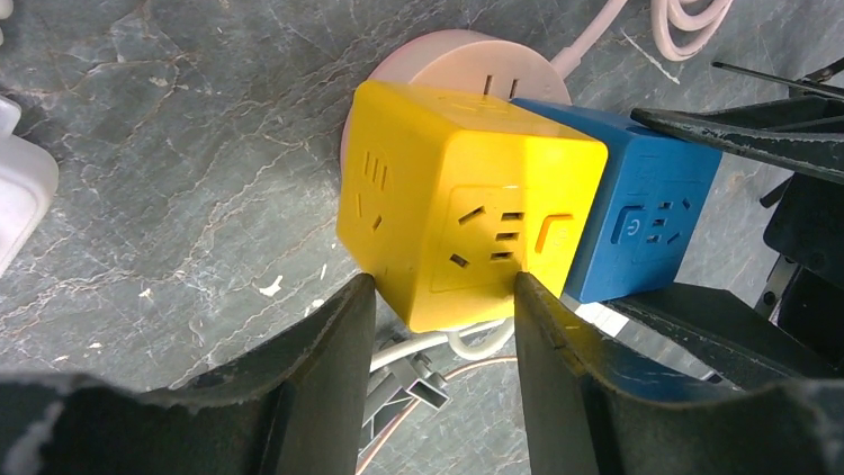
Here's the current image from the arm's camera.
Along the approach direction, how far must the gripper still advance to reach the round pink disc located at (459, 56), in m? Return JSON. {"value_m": 0.071}
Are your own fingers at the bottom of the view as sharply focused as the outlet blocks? No, your fingers look blurry toward the bottom edge, while the outlet blocks are fairly sharp.
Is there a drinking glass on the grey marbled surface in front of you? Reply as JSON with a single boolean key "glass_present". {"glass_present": false}
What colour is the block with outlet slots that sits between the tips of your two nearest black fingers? The block between your nearest fingertips is yellow.
